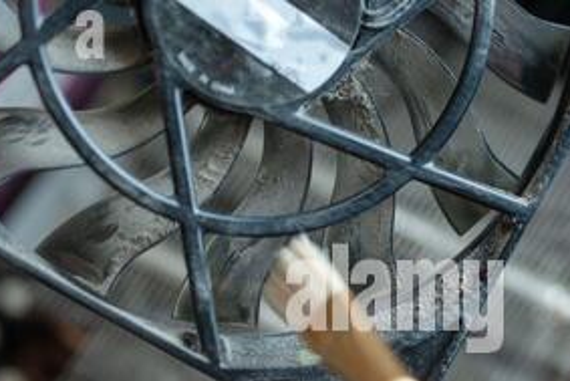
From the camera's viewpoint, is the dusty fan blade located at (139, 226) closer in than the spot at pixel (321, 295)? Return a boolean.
False

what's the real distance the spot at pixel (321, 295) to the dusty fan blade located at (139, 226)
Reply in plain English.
The Euclidean distance from the spot at pixel (321, 295) to the dusty fan blade located at (139, 226) measures 3.3 inches.

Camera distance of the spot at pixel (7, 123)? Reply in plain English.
The distance from the camera to the spot at pixel (7, 123) is 15.4 inches.

